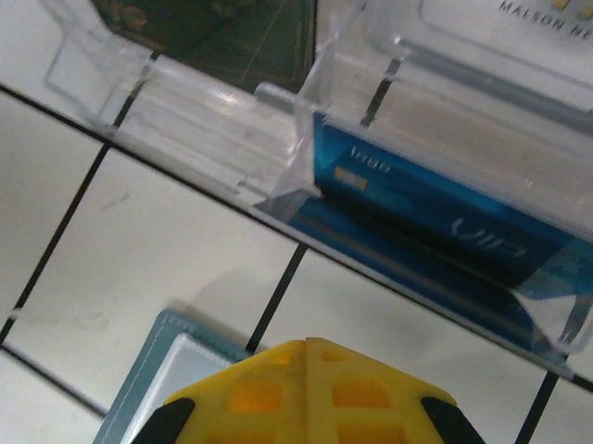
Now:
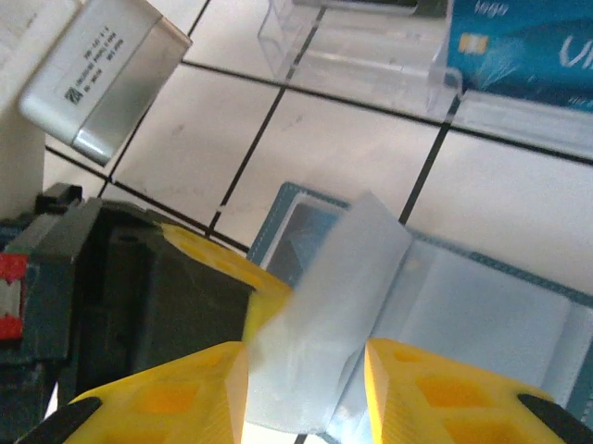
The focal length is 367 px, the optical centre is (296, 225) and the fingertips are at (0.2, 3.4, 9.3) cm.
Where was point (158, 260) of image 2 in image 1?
out of view
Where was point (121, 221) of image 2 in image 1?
out of view
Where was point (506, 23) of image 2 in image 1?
[389, 180]
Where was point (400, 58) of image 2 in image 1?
[254, 136]
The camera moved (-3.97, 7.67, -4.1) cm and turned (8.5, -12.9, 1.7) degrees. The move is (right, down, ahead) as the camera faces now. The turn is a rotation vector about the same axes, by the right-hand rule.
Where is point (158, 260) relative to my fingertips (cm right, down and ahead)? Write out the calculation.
Match in image 1: out of view, so can't triangulate
Estimated depth ≈ 10.7 cm
Right of the camera = (x − centre x) × depth / focal length = (158 − 296) × 10.7 / 367 = -4.0 cm
Down from the camera = (y − centre y) × depth / focal length = (260 − 225) × 10.7 / 367 = 1.0 cm
From the fingertips = (right, down, depth) − fingertips = (-4.0, 1.0, 10.7) − (0.2, 3.4, 9.3) = (-4.2, -2.4, 1.4) cm
Between the fingers? no
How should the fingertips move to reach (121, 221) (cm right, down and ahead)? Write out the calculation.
Match in image 1: out of view, so can't triangulate
Estimated depth ≈ 12.6 cm
Right of the camera = (x − centre x) × depth / focal length = (121 − 296) × 12.6 / 367 = -6.0 cm
Down from the camera = (y − centre y) × depth / focal length = (221 − 225) × 12.6 / 367 = -0.1 cm
From the fingertips = (right, down, depth) − fingertips = (-6.0, -0.1, 12.6) − (0.2, 3.4, 9.3) = (-6.2, -3.5, 3.3) cm
Between the fingers? no
